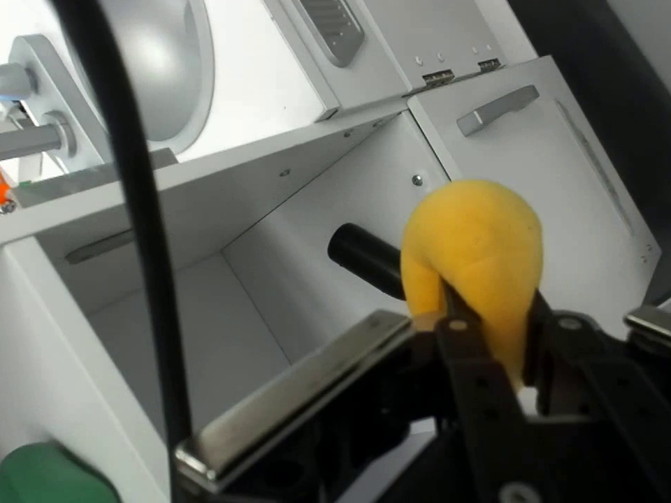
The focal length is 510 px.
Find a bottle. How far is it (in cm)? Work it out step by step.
Position in the image: (367, 259)
Endpoints: (361, 278), (385, 241)
Apparent size = √((385 - 361)² + (278 - 241)²) = 44 px
Physical size ≈ 3.4 cm
Depth = focal length · physical size / apparent size = 510 · 3.4 / 44 = 39.4 cm
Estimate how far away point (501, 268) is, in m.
0.14
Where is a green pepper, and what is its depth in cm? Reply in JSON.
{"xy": [39, 478], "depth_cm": 18.5}
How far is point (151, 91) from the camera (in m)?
0.36
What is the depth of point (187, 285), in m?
0.48
